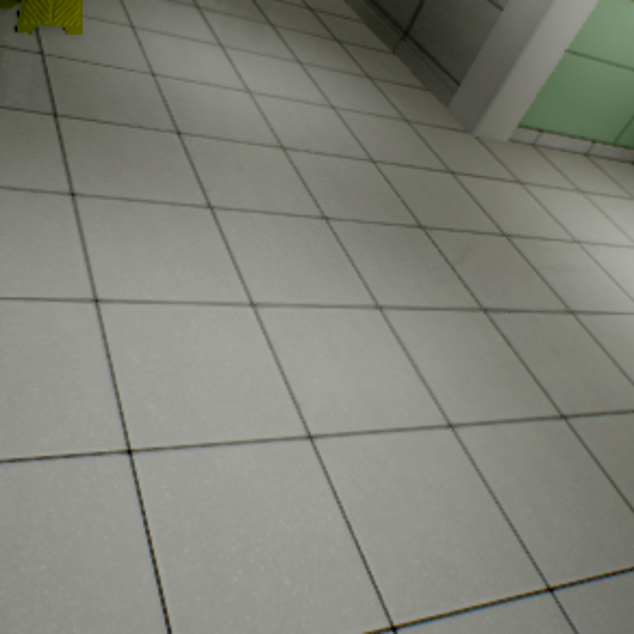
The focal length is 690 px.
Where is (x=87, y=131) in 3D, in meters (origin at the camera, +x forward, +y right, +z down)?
(2.53, -0.88, -0.71)

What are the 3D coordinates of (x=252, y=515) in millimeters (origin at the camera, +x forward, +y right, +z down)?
(1667, -158, 455)

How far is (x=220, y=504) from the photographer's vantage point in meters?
1.65

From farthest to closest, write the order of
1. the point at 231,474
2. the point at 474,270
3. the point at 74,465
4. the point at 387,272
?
the point at 474,270, the point at 387,272, the point at 231,474, the point at 74,465

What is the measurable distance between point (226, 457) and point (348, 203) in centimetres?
149

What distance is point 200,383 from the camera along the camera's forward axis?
6.18ft

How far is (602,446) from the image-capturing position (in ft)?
7.97

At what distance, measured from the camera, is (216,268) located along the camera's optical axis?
7.42 feet

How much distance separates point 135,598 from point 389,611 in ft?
1.90

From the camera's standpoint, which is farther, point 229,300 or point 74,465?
point 229,300

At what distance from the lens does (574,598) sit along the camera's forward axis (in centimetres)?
191

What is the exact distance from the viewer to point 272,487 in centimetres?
175

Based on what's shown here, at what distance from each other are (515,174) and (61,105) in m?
2.50

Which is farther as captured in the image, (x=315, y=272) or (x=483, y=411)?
(x=315, y=272)

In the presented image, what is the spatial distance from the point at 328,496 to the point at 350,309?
77 centimetres

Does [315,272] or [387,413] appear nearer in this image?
[387,413]

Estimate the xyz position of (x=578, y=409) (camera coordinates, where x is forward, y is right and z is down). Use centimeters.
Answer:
(253, 89, 30)

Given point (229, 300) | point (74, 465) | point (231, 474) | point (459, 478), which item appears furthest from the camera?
point (229, 300)

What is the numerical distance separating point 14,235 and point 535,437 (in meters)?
1.73

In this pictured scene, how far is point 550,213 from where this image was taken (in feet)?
12.2

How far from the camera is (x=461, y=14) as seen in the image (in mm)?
4220

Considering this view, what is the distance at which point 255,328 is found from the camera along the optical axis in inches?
83.8

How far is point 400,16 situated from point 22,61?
2.88m
